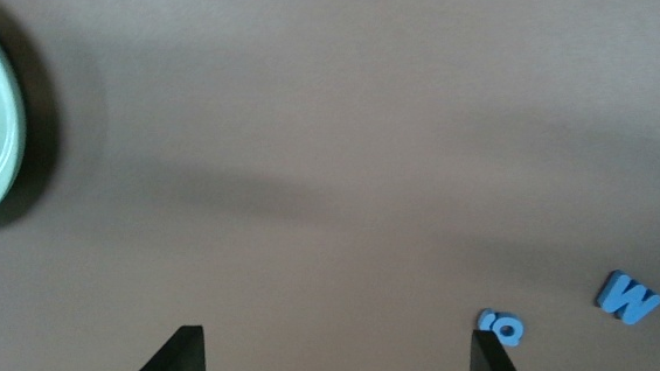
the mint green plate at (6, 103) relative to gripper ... 23 centimeters left, 10 centimeters up and 14 centimeters forward
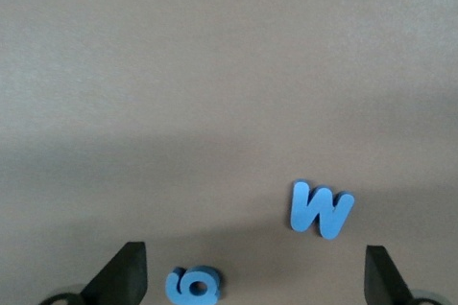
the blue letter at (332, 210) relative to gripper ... 4 centimeters right, 0 centimeters up and 7 centimeters forward
